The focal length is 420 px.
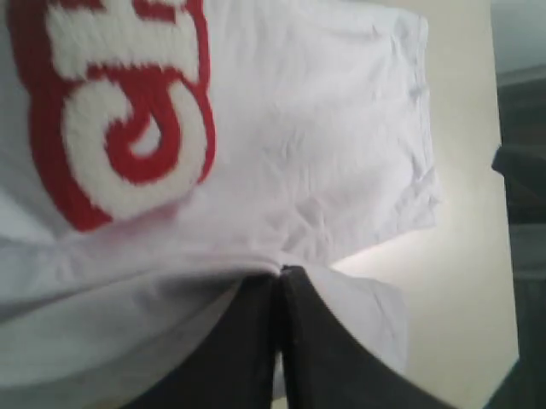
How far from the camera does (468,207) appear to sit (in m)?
0.662

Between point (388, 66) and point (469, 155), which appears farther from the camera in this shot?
point (469, 155)

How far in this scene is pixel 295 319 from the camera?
0.283 feet

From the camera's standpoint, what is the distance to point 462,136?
0.660 metres

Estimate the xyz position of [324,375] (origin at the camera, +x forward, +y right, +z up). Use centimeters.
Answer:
(6.7, 0.8, -3.0)

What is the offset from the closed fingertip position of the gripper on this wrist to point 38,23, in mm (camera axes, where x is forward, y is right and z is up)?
(37, -88, 92)

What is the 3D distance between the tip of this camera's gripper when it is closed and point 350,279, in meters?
0.252

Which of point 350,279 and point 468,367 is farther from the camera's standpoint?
point 468,367

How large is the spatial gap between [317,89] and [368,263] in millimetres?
177

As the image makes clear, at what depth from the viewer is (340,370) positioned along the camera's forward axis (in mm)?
68

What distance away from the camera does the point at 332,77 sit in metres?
0.350

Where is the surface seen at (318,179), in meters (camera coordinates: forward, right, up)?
(0.333, 0.038, 0.005)

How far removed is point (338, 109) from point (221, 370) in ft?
1.024

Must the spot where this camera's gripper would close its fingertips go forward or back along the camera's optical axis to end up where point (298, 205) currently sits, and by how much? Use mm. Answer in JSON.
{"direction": "forward", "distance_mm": 194}

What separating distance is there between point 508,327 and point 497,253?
0.147 m

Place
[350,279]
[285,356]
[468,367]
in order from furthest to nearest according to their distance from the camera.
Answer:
[468,367] → [350,279] → [285,356]

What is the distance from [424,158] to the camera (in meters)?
0.523

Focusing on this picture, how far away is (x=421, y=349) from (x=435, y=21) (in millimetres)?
435

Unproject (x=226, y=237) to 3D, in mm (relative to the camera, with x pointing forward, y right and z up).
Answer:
(253, -27, -31)

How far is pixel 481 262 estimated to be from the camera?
69.4 centimetres

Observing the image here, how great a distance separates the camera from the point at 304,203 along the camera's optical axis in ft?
1.046

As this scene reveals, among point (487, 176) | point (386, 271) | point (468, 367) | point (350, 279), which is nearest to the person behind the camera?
point (350, 279)

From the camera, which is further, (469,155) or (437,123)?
(469,155)

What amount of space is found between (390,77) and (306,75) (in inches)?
6.79

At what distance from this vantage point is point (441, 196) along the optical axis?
1.863 feet

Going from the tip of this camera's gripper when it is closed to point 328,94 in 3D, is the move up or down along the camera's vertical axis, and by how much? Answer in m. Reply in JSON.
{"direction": "up", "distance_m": 0.107}

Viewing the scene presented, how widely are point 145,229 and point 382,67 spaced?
32.3 centimetres
